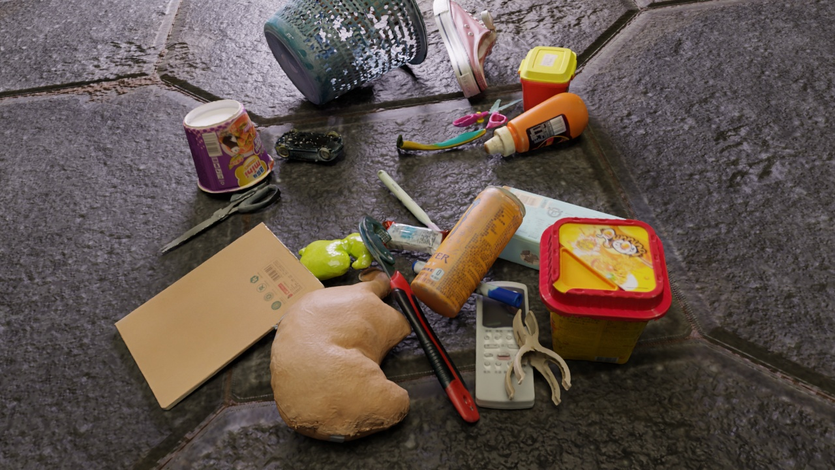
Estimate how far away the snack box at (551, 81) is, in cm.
90.5
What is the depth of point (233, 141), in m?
0.791
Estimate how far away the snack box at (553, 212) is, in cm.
70.1
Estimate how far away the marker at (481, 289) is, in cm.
67.0
